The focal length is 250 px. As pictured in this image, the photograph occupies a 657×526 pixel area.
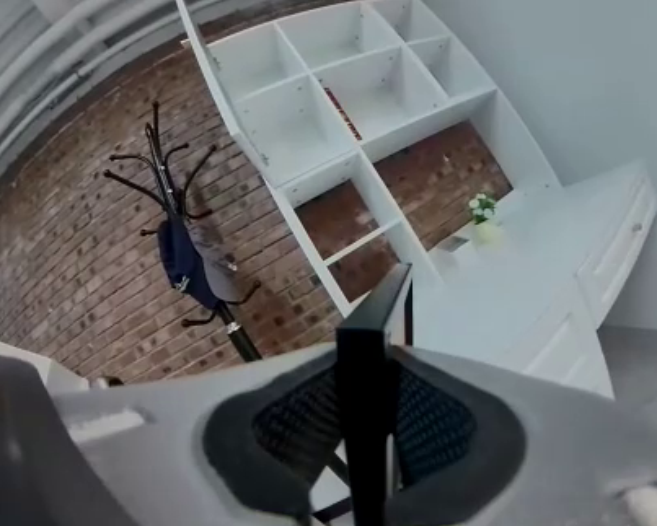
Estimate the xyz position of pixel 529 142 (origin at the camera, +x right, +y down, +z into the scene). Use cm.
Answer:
(85.3, -50.1, 76.7)

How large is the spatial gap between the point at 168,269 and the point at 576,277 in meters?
1.010

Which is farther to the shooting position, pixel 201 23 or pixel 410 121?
pixel 201 23

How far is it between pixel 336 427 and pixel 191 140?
1.274 m

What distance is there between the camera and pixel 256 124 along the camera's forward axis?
0.849m

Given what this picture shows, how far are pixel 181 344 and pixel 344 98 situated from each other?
1272mm

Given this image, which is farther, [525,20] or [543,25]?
[525,20]

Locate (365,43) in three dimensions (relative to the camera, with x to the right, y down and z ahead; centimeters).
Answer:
(14.8, -104.2, 89.2)

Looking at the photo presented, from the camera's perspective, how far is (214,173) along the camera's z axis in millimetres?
1006

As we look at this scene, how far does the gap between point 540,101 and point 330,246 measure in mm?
1232

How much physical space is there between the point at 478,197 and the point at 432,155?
387mm

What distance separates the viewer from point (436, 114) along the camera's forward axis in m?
0.746

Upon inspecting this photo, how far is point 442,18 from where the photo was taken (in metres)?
0.895

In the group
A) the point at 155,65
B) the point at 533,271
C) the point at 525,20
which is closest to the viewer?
the point at 533,271

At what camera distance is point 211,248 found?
724 mm

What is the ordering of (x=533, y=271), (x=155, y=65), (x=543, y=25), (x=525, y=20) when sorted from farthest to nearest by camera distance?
(x=155, y=65) > (x=525, y=20) > (x=543, y=25) > (x=533, y=271)

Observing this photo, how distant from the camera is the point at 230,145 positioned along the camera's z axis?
3.312ft

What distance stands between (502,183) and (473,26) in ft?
2.868

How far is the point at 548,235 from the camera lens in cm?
53.9

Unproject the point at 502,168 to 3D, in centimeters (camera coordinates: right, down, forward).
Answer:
(86.2, -45.5, 97.9)

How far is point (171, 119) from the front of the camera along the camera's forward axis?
3.292 ft

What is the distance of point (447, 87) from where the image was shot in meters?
0.925
